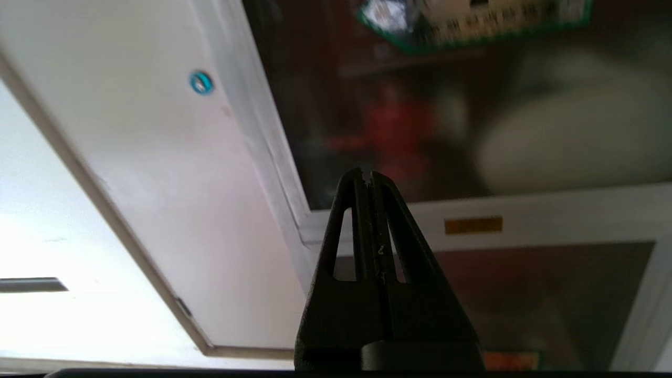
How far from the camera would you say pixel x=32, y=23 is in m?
~0.77 metres
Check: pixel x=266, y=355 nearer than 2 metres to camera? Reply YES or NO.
YES
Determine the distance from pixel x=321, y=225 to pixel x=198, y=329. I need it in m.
~1.02 metres
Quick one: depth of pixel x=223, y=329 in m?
~1.31 metres
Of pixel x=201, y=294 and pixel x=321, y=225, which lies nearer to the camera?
pixel x=321, y=225
